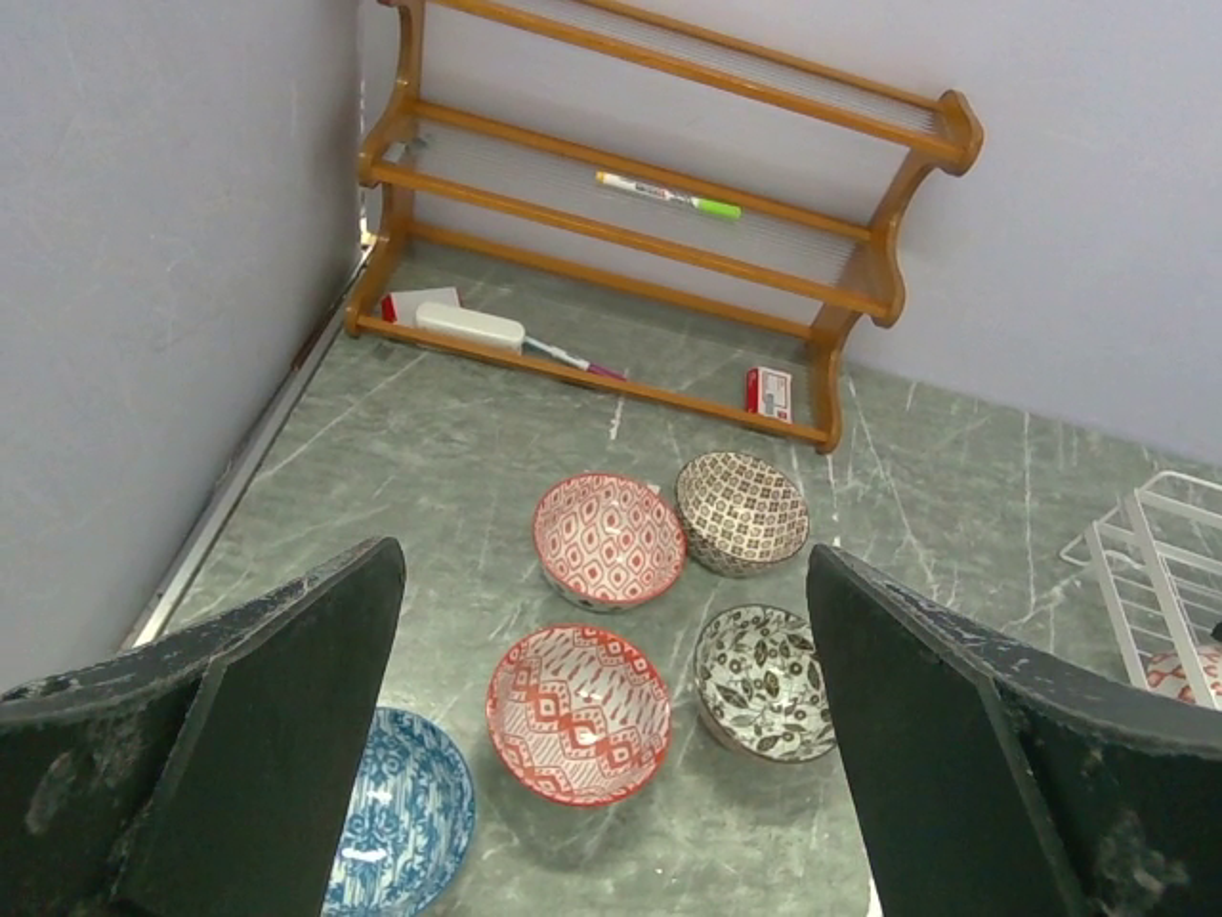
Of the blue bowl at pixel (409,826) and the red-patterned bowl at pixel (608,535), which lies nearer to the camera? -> The blue bowl
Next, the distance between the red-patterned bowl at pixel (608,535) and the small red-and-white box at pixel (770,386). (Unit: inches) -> 10.7 inches
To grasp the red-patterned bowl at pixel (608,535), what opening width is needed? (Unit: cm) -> 11.2 centimetres
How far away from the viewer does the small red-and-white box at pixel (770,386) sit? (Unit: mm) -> 776 millimetres
